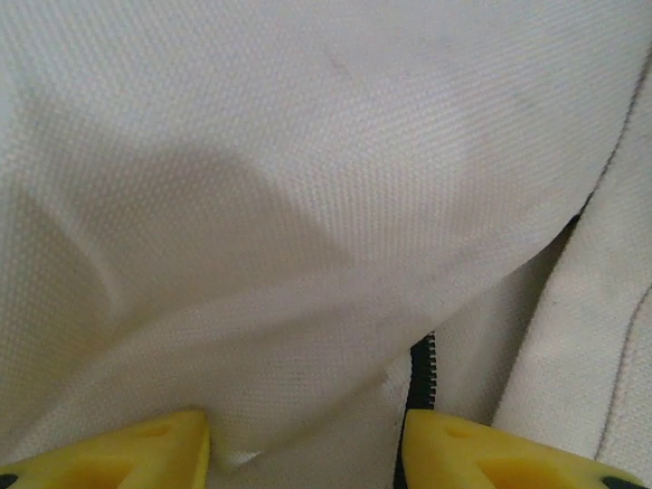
tool-frame planar gripper move to the black zipper near x=419, y=379 (m) = 0.024 to the right, 0.010 up
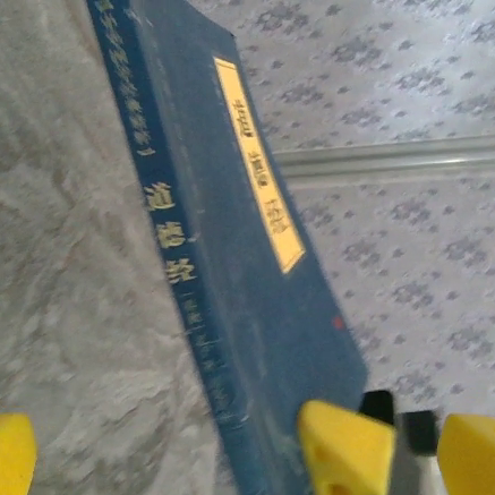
tool-frame planar gripper move to the book near x=236, y=283 (m) = 0.000 to the right, 0.008 up
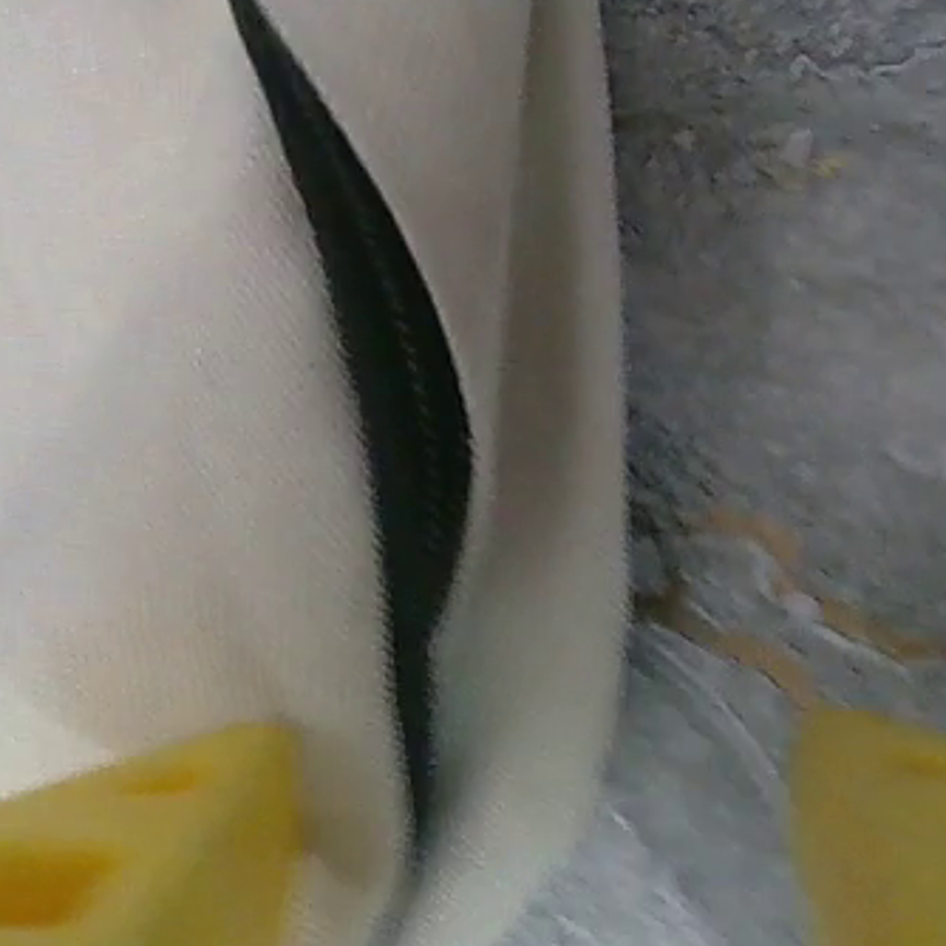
tool-frame planar gripper move to the black zipper near x=375, y=352 (m) = 0.014 to the left, 0.032 up
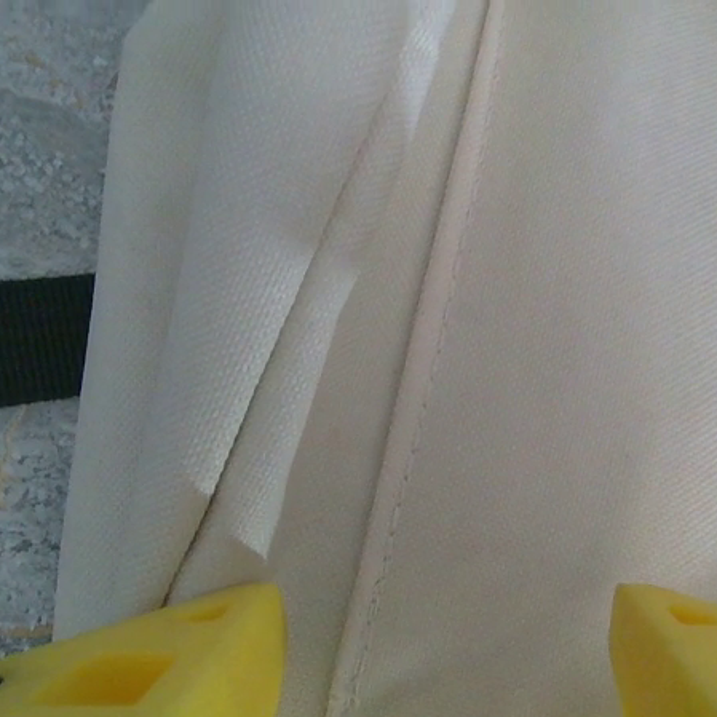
tool-frame planar gripper move to the black strap (m) = 0.090 to the left, 0.025 up
